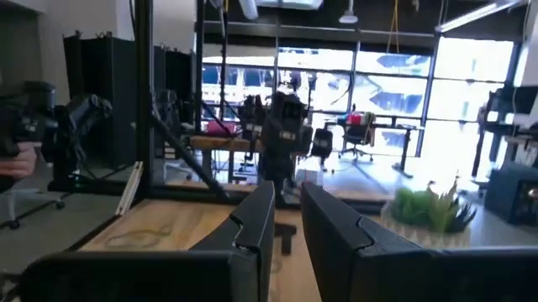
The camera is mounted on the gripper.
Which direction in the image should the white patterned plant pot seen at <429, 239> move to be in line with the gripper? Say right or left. left
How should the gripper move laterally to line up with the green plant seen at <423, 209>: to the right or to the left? right
